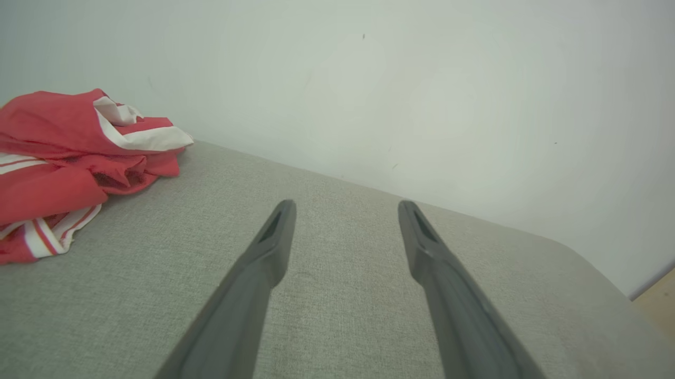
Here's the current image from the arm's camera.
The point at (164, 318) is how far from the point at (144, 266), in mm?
Approx. 53 mm.
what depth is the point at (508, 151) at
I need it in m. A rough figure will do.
Approx. 0.65 m.
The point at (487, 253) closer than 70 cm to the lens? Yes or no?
Yes.
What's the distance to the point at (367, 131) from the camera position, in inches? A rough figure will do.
Approx. 24 in.
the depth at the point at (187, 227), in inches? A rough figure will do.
Approx. 10 in.
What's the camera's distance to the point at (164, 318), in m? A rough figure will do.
Approx. 0.19 m.
